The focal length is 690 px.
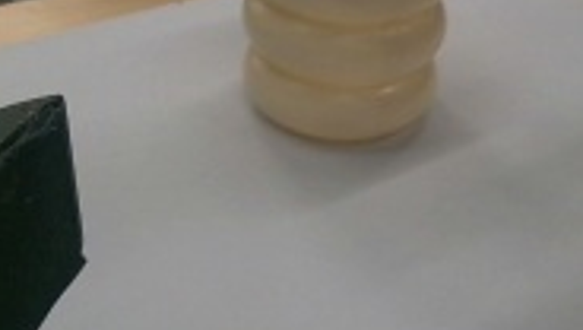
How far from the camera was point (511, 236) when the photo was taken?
0.29 meters

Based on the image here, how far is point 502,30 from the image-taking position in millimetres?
451

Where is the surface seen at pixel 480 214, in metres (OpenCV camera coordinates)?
(0.085, 0.022, 0.305)

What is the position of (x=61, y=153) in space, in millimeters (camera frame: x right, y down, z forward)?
(-30, -2, 90)

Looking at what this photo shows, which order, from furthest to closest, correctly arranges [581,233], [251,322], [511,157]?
[511,157] > [581,233] > [251,322]

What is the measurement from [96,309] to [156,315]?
22 mm

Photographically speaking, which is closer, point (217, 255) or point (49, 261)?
point (49, 261)

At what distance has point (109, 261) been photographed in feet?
0.91

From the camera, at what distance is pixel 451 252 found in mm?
287

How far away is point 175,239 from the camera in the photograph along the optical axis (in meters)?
0.29

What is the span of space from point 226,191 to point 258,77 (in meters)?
0.07

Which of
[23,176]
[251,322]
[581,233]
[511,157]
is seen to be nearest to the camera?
[23,176]

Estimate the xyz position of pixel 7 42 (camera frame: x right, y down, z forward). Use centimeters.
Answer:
(-18.4, -8.0, 45.1)

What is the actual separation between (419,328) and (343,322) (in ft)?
0.09

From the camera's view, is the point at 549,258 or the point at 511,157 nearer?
the point at 549,258

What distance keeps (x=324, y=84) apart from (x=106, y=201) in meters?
0.11

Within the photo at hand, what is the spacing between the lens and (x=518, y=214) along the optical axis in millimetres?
306

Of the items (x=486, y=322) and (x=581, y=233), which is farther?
(x=581, y=233)

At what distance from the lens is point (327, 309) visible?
262 mm

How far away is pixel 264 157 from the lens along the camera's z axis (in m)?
0.34

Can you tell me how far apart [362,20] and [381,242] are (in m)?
0.10

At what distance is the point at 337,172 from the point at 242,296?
86 mm

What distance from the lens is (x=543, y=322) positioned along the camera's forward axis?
25.8 cm
